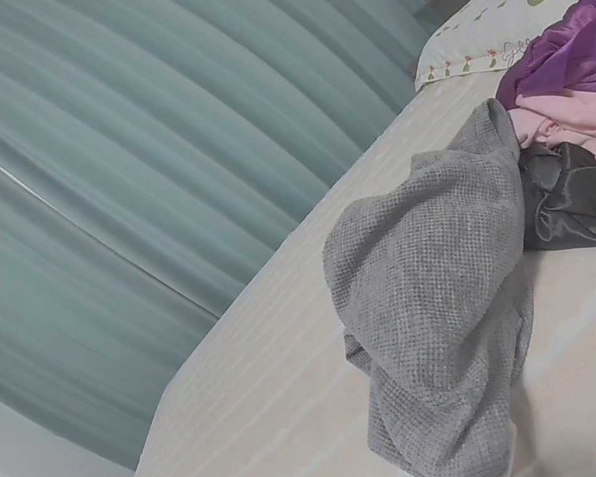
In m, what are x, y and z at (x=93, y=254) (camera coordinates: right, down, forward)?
(-0.972, 0.033, 1.450)

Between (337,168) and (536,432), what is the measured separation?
1303 mm

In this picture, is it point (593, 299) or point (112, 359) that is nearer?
point (593, 299)

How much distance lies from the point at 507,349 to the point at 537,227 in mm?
105

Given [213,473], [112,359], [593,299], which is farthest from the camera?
[112,359]

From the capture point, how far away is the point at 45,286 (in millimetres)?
1482

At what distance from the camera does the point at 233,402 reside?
1.752 ft

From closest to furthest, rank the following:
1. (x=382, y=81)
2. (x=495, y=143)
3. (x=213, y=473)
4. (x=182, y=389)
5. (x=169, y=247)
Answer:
(x=495, y=143), (x=213, y=473), (x=182, y=389), (x=382, y=81), (x=169, y=247)

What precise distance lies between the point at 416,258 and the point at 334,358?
0.214 meters

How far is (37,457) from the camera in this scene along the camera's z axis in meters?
1.559

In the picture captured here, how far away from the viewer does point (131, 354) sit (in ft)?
5.296

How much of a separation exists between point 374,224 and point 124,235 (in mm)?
1467

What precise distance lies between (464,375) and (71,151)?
1.643 meters

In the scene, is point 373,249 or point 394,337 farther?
point 373,249

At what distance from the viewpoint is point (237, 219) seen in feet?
4.670

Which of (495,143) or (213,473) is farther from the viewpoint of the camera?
(213,473)

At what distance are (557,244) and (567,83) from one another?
0.122 metres

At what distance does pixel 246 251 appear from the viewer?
1464 millimetres

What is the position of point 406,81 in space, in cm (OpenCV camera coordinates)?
(42.4, -65.7, 129.6)

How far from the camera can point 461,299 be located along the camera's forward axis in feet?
0.567

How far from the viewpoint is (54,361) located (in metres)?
1.602

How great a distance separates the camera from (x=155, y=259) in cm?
146.2

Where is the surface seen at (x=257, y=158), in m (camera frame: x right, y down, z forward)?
(-0.162, -0.323, 1.357)
